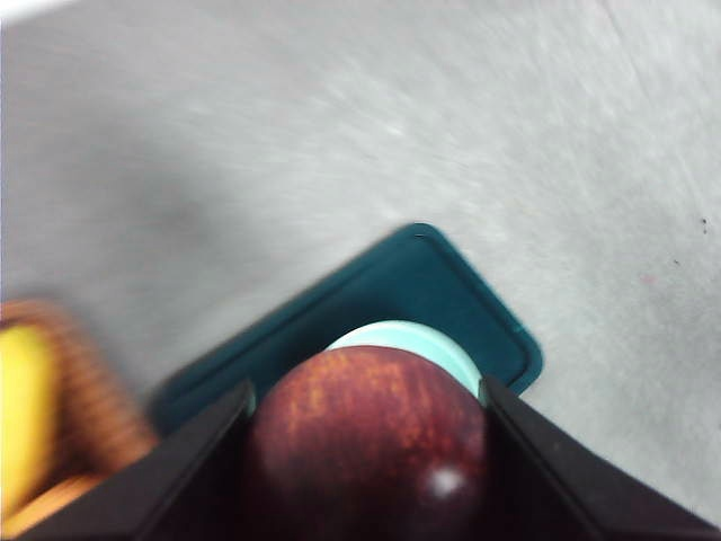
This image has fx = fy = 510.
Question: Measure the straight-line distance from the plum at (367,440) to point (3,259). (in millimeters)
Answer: 402

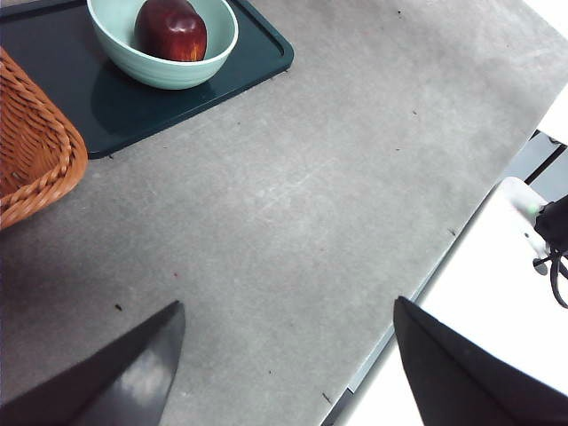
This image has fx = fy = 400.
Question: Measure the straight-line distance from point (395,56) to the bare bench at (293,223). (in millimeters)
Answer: 311

